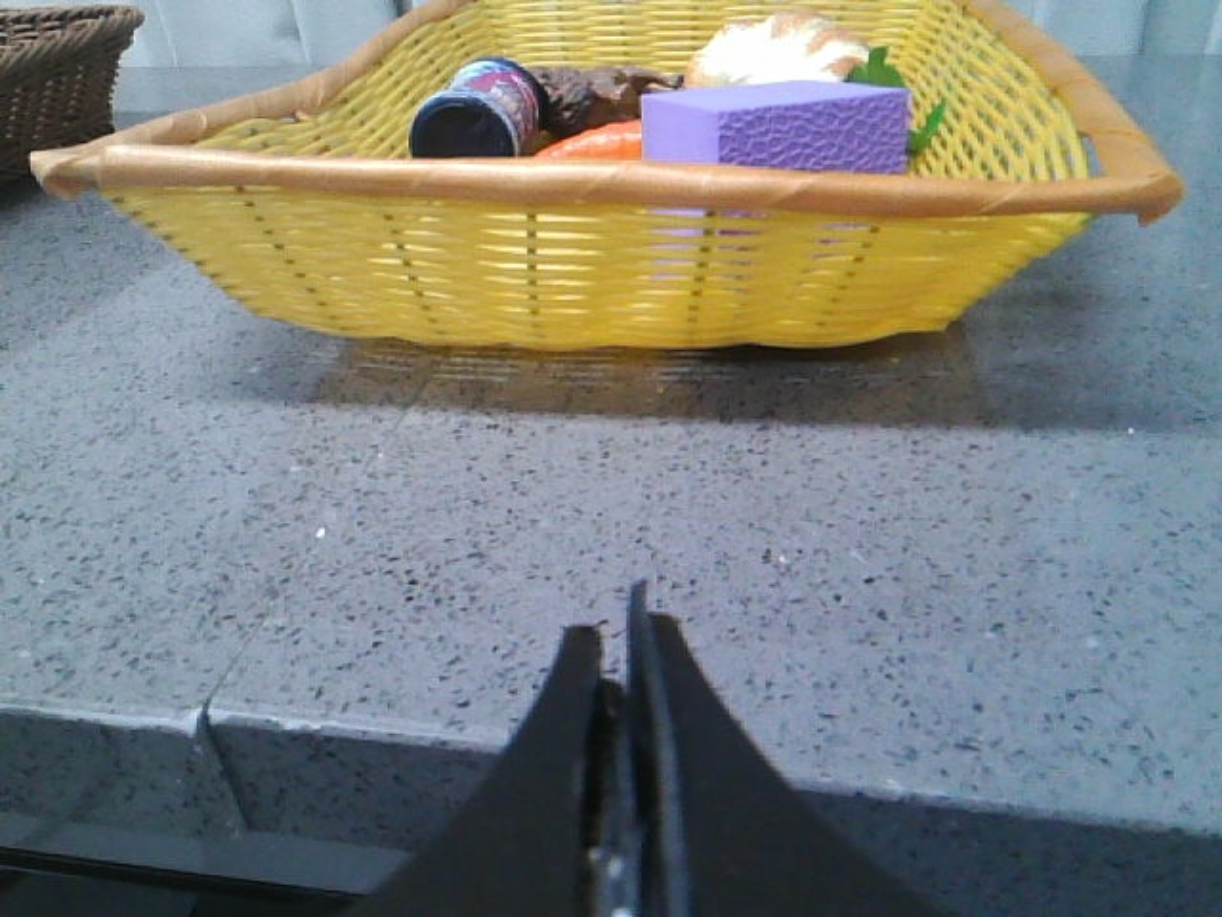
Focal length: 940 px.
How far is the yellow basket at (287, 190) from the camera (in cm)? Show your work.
Real span ≈ 27.8 cm
Edge pixels: (37, 174), (1175, 174)
Span in pixels = 1175 − 37 = 1138 px
Depth = focal length × real span / span in pixels = 940 × 27.8 / 1138 = 23.0 cm
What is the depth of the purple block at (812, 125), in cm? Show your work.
Real span ≈ 8.0 cm
Edge pixels: (641, 118), (908, 129)
Span in pixels = √((908 − 641)² + (129 − 118)²) = 267 px
Depth = focal length × real span / span in pixels = 940 × 8.0 / 267 = 28.2 cm
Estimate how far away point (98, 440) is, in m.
0.283
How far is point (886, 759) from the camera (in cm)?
17.7
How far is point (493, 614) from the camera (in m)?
0.213
